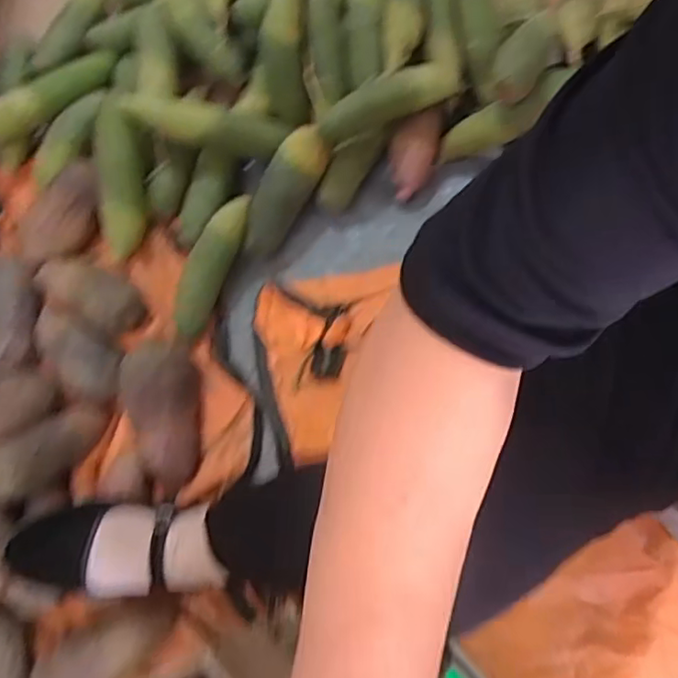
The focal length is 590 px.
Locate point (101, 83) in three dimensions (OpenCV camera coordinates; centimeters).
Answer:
(-34.3, -37.8, 88.5)

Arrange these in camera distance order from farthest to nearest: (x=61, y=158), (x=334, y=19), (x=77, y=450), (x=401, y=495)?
(x=61, y=158) > (x=334, y=19) > (x=77, y=450) > (x=401, y=495)

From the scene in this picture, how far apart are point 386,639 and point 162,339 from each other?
61.1cm

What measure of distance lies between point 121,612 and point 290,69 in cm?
69.4

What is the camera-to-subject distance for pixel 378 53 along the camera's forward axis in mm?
763

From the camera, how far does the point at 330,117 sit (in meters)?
0.742

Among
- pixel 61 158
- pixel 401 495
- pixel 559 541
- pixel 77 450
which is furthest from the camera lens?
pixel 61 158

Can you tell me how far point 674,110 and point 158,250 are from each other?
728 mm

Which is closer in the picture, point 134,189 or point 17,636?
point 17,636

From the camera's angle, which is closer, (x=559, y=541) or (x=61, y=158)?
(x=559, y=541)

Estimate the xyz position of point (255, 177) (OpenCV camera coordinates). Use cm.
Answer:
(-11.7, -23.6, 85.6)

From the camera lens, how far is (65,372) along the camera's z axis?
2.458 ft

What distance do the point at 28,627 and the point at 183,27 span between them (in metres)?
0.755

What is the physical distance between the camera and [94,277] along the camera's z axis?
0.765 meters

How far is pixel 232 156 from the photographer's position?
0.824 meters

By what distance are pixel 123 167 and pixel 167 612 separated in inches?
20.04

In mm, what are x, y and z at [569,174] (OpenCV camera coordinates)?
(75, -54, 182)

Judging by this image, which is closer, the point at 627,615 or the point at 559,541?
the point at 559,541

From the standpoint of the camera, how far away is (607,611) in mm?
630

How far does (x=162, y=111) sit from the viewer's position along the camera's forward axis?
77.4 cm

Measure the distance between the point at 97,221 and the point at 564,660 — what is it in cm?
78.8

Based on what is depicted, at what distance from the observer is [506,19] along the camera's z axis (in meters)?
0.842

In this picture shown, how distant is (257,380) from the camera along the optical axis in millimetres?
772
